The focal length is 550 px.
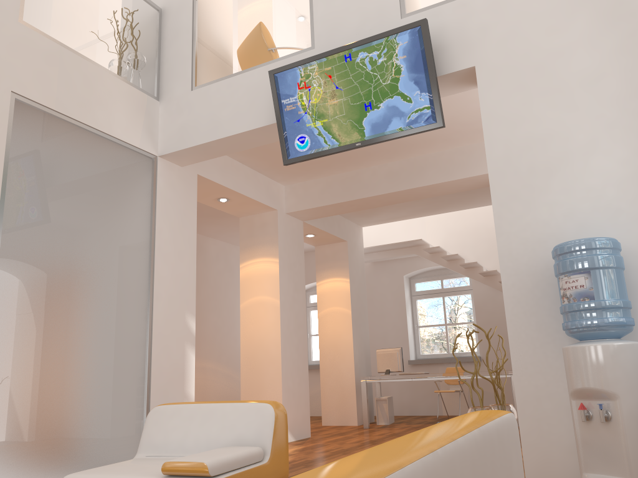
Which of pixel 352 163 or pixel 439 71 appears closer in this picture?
pixel 439 71

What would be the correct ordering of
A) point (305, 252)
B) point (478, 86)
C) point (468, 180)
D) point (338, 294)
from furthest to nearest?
1. point (305, 252)
2. point (338, 294)
3. point (468, 180)
4. point (478, 86)

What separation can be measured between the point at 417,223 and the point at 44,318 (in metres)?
7.89

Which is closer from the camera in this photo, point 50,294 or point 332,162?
point 50,294

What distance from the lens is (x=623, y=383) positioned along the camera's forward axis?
115 inches

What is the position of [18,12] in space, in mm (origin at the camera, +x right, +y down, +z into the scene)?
(-2370, -1785, 4355)

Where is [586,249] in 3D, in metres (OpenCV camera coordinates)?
(1.52, 0.06, 3.13)

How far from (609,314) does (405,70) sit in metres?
2.25

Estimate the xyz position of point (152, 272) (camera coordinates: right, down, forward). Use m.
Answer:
(-1.58, 0.32, 5.24)

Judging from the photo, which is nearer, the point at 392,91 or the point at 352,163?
the point at 392,91

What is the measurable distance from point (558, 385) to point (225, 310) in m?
7.73

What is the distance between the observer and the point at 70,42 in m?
4.79

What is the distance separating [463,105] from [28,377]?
15.0 feet

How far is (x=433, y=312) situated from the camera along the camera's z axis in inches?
494

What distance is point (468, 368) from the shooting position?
9.91 metres

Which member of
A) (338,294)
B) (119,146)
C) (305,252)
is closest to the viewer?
(119,146)

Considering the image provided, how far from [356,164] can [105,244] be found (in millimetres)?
3401

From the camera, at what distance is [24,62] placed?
4340 mm

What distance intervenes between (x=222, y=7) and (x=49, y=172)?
2.43 metres

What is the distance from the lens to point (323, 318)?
367 inches

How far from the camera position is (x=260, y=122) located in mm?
5000

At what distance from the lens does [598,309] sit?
3.05m

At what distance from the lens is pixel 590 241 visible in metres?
3.13
